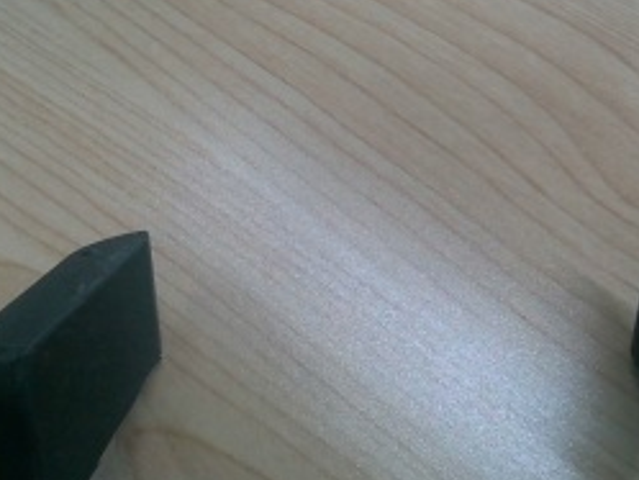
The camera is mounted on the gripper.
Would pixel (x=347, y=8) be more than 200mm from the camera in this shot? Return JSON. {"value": false}
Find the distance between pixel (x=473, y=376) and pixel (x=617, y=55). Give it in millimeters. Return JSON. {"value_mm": 88}
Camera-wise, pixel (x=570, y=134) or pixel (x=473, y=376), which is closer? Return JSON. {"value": "pixel (x=473, y=376)"}
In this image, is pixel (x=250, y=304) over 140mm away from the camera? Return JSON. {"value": false}
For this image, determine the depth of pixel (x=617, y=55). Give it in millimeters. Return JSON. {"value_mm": 130}
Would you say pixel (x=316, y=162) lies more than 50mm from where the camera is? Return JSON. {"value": true}
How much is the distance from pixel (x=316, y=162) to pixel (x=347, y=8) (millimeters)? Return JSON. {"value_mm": 48}
